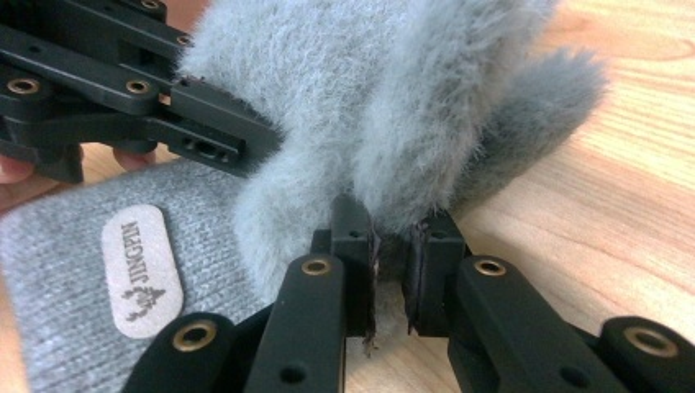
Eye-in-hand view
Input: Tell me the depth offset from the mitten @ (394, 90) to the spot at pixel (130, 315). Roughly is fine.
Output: about 0.03 metres
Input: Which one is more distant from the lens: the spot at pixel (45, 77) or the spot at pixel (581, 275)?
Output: the spot at pixel (581, 275)
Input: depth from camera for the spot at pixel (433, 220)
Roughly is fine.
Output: about 0.09 metres
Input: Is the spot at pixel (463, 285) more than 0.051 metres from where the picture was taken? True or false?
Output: true
